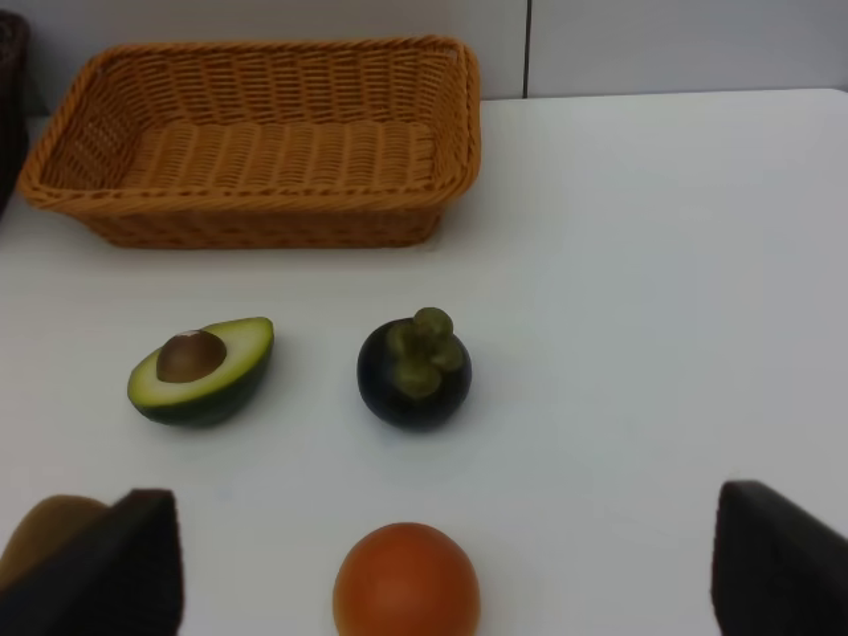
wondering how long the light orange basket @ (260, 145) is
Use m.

0.302 meters

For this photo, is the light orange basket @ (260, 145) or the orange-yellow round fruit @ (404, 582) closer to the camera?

The orange-yellow round fruit

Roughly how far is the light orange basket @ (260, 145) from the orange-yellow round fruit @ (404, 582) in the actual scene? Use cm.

42.8 centimeters

